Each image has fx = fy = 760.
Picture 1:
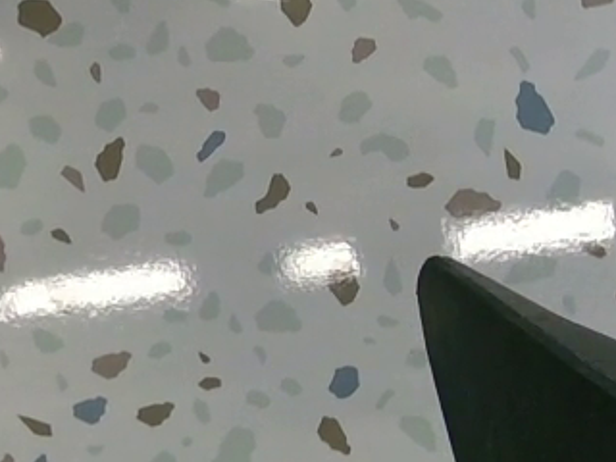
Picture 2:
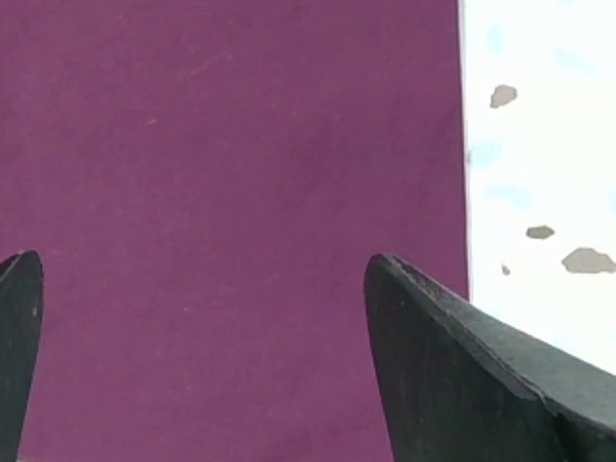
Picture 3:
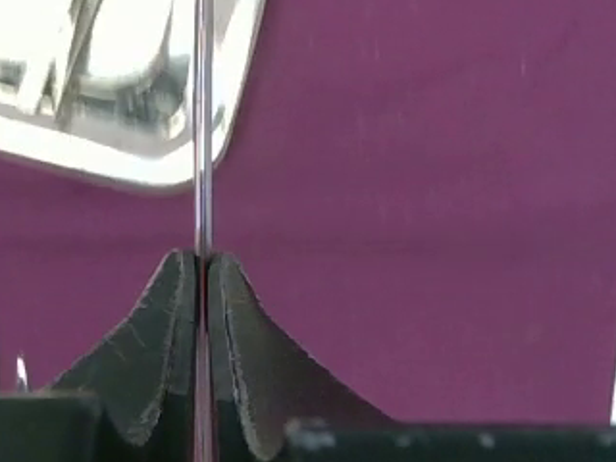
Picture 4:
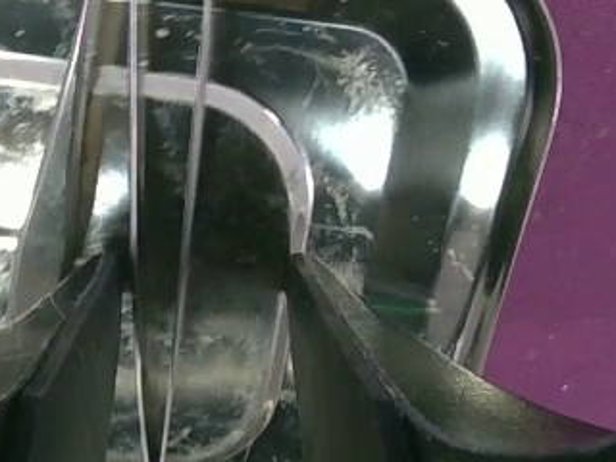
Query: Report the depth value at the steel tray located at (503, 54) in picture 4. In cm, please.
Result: The camera is separated from the steel tray located at (503, 54) in picture 4 by 13.7 cm.
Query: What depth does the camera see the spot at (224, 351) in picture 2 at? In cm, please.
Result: Looking through the camera, the spot at (224, 351) in picture 2 is about 36.3 cm away.
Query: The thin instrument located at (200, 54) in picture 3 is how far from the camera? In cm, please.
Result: From the lens, the thin instrument located at (200, 54) in picture 3 is about 30.9 cm away.
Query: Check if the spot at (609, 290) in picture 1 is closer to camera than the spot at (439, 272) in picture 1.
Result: Nope.
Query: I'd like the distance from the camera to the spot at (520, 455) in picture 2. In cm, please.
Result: In camera coordinates, the spot at (520, 455) in picture 2 has a depth of 8.2 cm.
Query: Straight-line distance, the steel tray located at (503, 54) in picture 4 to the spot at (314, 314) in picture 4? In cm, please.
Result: Straight-line distance, the steel tray located at (503, 54) in picture 4 to the spot at (314, 314) in picture 4: 5.9 cm.
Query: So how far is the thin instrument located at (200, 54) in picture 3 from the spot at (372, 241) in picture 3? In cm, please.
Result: The thin instrument located at (200, 54) in picture 3 and the spot at (372, 241) in picture 3 are 10.6 cm apart.
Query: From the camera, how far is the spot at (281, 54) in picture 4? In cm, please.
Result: The spot at (281, 54) in picture 4 sits 13.5 cm from the camera.
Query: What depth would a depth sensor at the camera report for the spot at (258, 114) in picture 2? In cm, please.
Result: The spot at (258, 114) in picture 2 appears at a camera distance of 31.7 cm.
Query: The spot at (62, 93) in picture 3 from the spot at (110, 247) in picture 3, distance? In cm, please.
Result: The distance from the spot at (62, 93) in picture 3 to the spot at (110, 247) in picture 3 is 7.1 cm.
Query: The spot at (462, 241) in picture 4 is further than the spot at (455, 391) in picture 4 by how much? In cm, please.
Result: The additional distance from the camera to the spot at (462, 241) in picture 4, beyond the spot at (455, 391) in picture 4, is 6.8 cm.
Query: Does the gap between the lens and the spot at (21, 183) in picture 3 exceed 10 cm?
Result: Yep.
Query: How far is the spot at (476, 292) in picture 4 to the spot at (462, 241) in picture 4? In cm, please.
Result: The Euclidean distance from the spot at (476, 292) in picture 4 to the spot at (462, 241) in picture 4 measures 1.2 cm.
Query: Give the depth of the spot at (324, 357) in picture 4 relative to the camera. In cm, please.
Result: The camera sees the spot at (324, 357) in picture 4 at a depth of 10.3 cm.
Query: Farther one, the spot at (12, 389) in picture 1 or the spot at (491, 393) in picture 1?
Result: From the camera's viewpoint, the farther of the spot at (12, 389) in picture 1 and the spot at (491, 393) in picture 1 is the spot at (12, 389) in picture 1.
